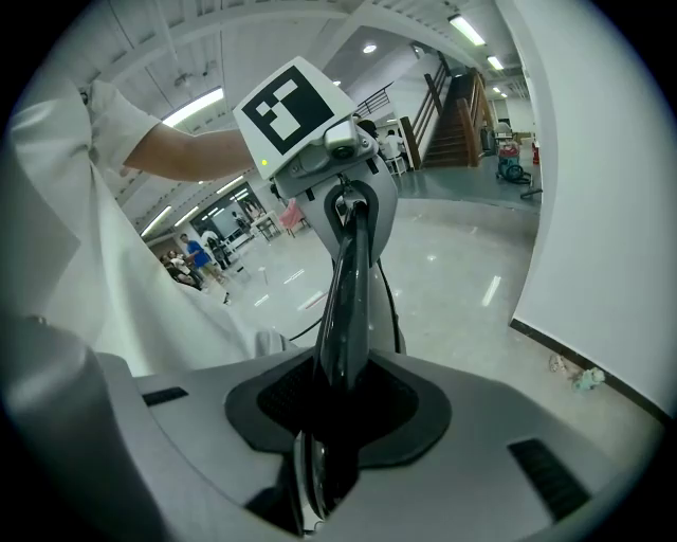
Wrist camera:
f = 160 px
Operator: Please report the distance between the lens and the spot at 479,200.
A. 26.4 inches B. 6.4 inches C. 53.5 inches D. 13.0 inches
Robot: C. 53.5 inches
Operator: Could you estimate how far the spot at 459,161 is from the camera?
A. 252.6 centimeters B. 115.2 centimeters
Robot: A. 252.6 centimeters
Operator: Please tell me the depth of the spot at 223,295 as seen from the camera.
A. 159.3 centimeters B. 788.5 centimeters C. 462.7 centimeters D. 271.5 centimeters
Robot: D. 271.5 centimeters
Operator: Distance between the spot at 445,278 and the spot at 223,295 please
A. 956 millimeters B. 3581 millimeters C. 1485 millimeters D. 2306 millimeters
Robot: B. 3581 millimeters
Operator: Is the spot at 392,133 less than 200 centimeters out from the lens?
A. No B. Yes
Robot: A. No
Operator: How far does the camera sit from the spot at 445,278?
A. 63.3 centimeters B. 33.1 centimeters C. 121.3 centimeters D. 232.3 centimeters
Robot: C. 121.3 centimeters
